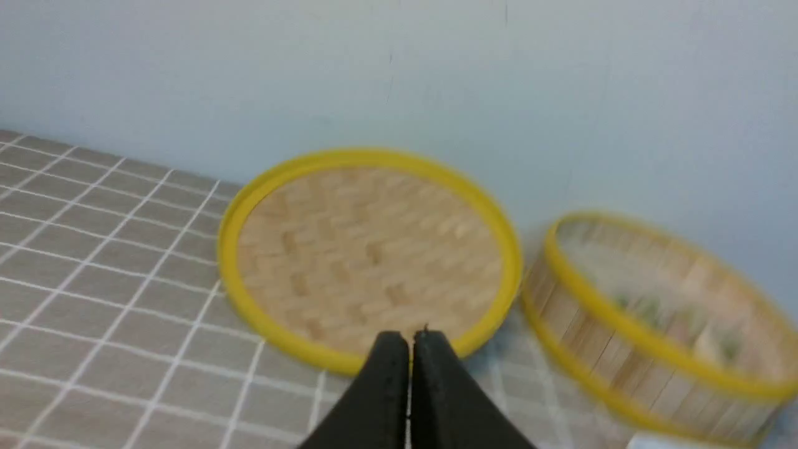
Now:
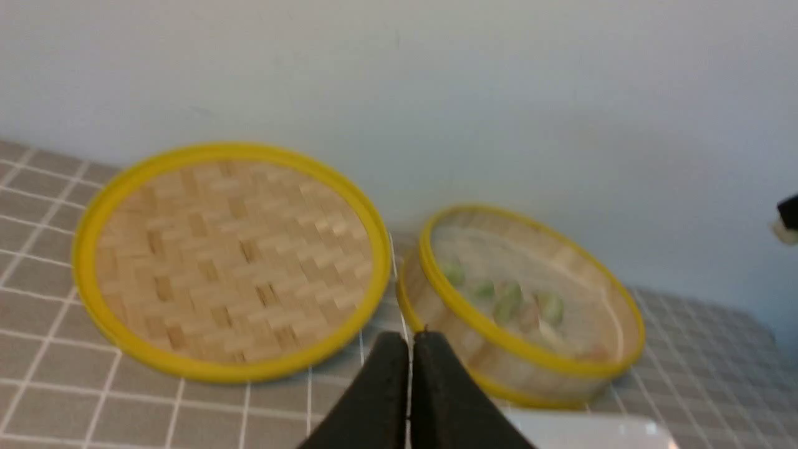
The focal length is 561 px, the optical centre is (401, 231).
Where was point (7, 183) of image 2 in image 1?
[151, 196]
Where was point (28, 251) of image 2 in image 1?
[175, 249]
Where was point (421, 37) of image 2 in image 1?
[540, 42]
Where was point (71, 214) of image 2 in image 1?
[207, 221]
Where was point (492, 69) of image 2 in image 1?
[612, 72]
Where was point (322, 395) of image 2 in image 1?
hidden
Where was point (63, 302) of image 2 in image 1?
[208, 293]
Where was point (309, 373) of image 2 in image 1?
hidden
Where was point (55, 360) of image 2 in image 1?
[203, 343]
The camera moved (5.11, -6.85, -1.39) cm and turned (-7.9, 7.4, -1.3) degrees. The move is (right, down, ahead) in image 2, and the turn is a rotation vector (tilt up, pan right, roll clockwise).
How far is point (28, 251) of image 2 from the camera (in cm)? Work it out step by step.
Match in image 1: (175, 249)
Lens distortion: small
Without the rotation = (175, 249) rotated by (7.9, -7.4, 1.3) degrees = (84, 164)
Disparity in y = 164 - 251 = -87 px
Pixels from centre = 164 - 231 = -67 px
Depth = (focal length * move down - pixels from centre * move ahead) / disparity = (561 * (-6.85) - (-67) * (-1.39)) / (-87) = (-3842.85 - 93.13) / (-87) = -3935.98 / (-87) = 45.2 cm
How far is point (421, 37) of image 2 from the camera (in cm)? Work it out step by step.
Match in image 1: (540, 42)
Lens distortion: small
Without the rotation = (540, 42) rotated by (7.9, -7.4, 1.3) degrees = (476, -40)
Disparity in y = -40 - 37 = -77 px
Pixels from centre = -40 - 231 = -271 px
Depth = (focal length * move down - pixels from centre * move ahead) / disparity = (561 * (-6.85) - (-271) * (-1.39)) / (-77) = (-3842.85 - 376.69) / (-77) = -4219.54 / (-77) = 54.8 cm
